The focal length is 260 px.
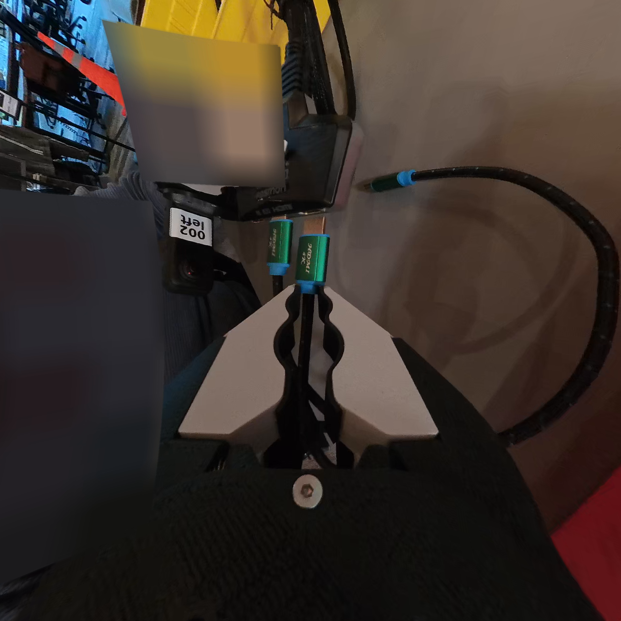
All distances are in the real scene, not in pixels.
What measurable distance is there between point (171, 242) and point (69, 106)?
497.1 cm

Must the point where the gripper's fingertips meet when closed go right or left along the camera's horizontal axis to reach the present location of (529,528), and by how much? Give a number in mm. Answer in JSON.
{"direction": "right", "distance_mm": 41}

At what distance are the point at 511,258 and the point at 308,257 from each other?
137 millimetres

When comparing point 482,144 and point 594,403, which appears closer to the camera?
point 594,403

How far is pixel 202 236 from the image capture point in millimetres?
259

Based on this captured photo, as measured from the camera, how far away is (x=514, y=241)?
0.170 metres

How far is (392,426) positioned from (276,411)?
0.099 ft

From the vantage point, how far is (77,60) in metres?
2.374

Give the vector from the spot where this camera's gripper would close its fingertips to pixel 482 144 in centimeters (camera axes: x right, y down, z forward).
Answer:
(12.1, -10.3, 2.9)

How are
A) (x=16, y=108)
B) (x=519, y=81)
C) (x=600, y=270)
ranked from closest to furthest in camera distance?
(x=600, y=270), (x=519, y=81), (x=16, y=108)

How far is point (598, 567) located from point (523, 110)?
0.239 meters

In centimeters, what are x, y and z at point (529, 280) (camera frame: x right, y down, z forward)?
(13.9, -1.9, 16.5)

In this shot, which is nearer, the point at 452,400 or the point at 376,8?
the point at 452,400

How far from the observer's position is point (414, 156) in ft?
0.694

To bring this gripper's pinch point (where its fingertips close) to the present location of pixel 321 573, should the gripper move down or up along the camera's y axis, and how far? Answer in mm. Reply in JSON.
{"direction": "down", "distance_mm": 54}

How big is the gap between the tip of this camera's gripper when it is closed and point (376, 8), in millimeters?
279

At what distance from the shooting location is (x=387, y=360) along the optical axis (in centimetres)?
8.5

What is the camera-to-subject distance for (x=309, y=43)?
142mm

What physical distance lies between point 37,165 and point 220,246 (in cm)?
239.3

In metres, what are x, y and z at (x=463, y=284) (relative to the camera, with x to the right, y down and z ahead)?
(0.111, -0.019, 0.188)

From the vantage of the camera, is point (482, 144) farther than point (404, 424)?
Yes

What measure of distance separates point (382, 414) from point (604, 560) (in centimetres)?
11.5

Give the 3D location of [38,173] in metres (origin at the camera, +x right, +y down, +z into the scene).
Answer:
(-1.895, -0.956, 1.819)

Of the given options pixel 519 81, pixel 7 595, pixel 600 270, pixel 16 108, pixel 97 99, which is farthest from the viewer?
pixel 97 99

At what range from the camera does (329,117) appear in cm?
12.0

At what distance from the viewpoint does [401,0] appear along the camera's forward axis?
0.724ft

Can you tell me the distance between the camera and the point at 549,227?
160mm
